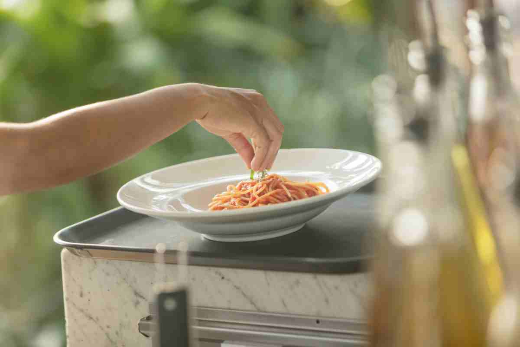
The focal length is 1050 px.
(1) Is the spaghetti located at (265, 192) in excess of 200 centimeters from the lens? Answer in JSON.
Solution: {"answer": false}
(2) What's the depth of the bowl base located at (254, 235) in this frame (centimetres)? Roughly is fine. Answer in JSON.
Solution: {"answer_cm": 115}
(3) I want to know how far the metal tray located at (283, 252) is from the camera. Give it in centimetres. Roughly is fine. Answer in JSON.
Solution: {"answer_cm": 110}
